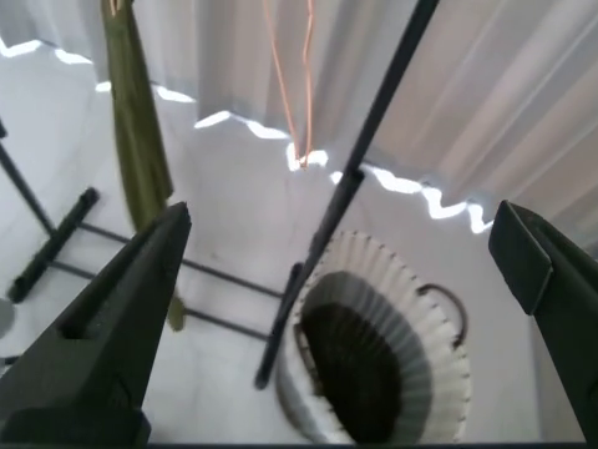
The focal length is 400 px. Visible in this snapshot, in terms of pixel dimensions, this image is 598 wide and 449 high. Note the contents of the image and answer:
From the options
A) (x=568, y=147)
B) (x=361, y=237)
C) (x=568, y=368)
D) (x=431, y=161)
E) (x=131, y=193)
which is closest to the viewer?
(x=568, y=368)

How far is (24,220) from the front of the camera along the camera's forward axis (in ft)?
4.09

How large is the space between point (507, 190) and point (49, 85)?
1748 millimetres

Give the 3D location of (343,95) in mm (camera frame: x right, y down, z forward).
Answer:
(146, -427, 1325)

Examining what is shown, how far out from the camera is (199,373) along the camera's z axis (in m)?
1.13

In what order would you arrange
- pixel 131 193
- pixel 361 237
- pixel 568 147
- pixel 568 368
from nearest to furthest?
pixel 568 368 → pixel 131 193 → pixel 361 237 → pixel 568 147

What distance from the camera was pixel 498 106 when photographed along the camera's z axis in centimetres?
121.5

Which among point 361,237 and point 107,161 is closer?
point 361,237

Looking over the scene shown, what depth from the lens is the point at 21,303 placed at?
1.13 meters

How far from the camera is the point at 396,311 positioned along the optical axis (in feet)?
3.24

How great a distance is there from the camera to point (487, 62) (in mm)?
1121

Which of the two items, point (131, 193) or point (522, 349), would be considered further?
point (522, 349)

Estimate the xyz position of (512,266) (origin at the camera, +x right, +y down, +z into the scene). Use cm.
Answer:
(9.9, 1.9, 18.3)

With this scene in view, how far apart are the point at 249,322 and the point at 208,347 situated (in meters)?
0.14

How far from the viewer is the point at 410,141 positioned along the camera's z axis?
1442 mm

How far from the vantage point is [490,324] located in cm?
138.3

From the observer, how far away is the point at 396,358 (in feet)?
3.51

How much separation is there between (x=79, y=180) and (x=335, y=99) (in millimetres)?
895

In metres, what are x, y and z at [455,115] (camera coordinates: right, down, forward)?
(0.512, -0.358, 1.299)

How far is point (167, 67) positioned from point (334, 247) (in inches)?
40.47

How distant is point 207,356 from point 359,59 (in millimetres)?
985

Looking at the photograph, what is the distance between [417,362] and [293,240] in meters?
0.59

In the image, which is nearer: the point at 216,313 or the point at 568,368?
the point at 568,368
